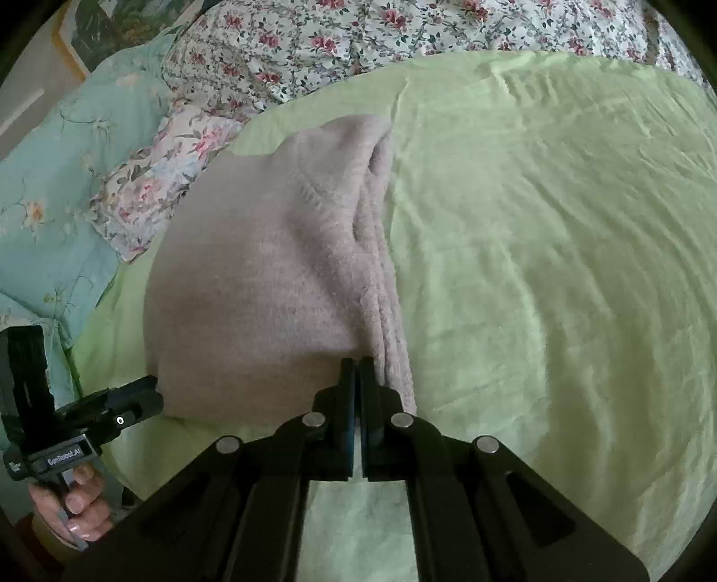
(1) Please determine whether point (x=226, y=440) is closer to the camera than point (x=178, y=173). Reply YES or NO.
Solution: YES
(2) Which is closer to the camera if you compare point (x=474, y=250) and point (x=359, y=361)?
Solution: Point (x=359, y=361)
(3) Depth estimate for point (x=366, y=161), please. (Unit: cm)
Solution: Approximately 16.6 cm
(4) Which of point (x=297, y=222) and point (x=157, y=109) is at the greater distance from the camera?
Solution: Point (x=157, y=109)
